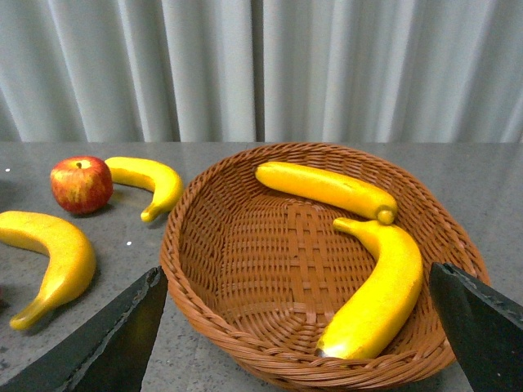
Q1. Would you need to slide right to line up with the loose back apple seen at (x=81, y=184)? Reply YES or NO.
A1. NO

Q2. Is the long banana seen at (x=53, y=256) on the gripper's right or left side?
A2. left

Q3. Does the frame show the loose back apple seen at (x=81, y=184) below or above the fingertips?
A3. above

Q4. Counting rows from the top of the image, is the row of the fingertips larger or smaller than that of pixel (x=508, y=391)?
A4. smaller

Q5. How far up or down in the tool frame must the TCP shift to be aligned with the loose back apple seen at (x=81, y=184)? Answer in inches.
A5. 4.4 down

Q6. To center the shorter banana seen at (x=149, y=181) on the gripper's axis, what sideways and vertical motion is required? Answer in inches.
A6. 6.6 left, 5.3 down

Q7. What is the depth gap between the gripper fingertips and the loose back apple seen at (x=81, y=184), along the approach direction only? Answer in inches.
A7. 10.9

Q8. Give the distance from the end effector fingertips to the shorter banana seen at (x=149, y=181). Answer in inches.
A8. 15.5

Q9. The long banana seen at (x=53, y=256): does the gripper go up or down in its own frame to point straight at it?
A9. down

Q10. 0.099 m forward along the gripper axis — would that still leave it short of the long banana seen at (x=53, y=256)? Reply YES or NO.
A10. YES

